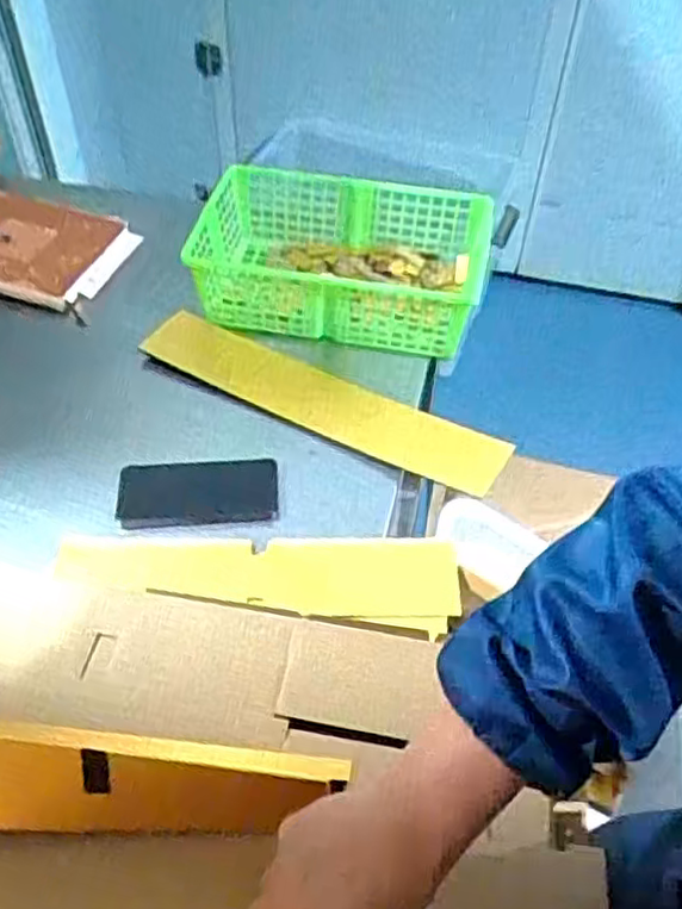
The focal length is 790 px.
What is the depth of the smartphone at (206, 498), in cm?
80.2
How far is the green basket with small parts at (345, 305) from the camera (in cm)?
96.8
